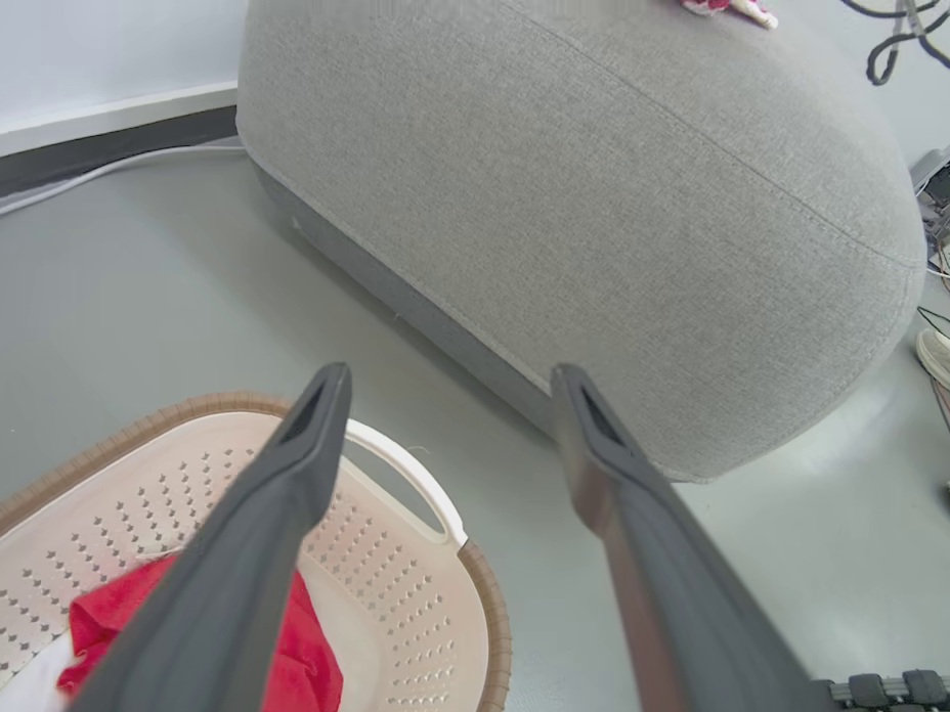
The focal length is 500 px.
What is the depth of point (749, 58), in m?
0.300
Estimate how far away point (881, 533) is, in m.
0.544
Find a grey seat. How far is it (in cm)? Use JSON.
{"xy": [599, 184], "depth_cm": 29.2}
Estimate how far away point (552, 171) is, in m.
0.301
